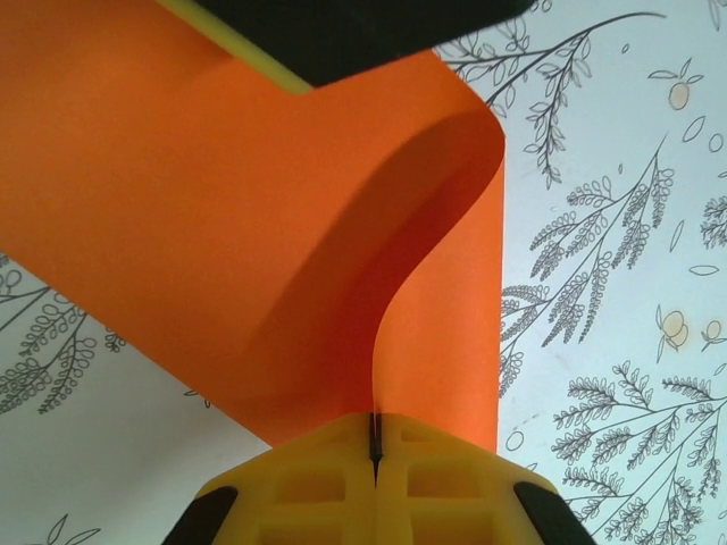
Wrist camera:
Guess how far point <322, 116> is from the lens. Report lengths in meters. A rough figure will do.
0.10

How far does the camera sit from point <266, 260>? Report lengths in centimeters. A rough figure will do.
10

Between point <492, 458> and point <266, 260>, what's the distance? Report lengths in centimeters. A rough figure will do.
6

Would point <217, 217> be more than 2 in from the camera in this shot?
Yes.

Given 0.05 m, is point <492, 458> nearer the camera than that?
No.

